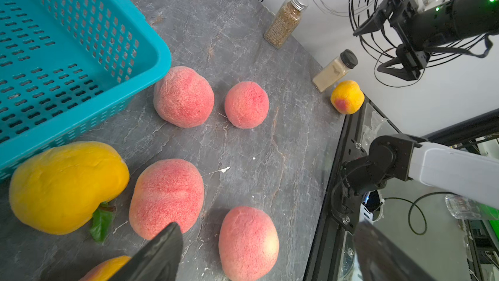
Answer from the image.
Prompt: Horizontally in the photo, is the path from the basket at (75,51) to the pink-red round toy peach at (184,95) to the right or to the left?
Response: right

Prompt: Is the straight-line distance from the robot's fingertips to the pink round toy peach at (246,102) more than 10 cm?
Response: yes

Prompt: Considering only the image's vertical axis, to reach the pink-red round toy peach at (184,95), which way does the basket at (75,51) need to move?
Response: down

